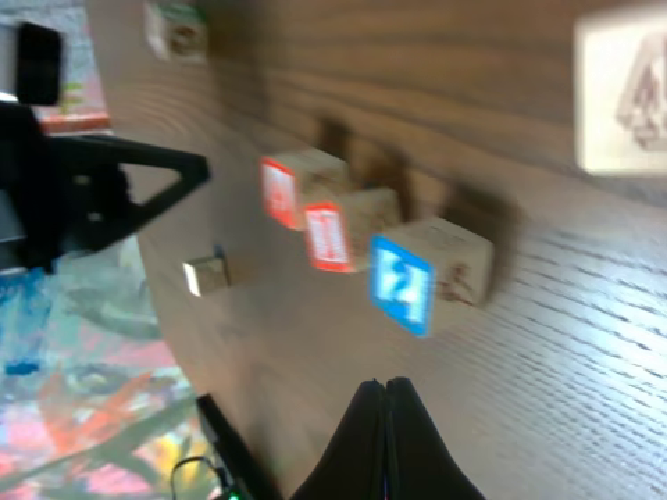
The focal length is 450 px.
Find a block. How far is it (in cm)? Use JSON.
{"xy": [431, 257], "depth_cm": 14.4}
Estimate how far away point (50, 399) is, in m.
1.088
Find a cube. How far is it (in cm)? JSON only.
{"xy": [345, 217], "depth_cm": 17.8}
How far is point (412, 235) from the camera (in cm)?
15.8
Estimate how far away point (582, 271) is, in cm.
13.2
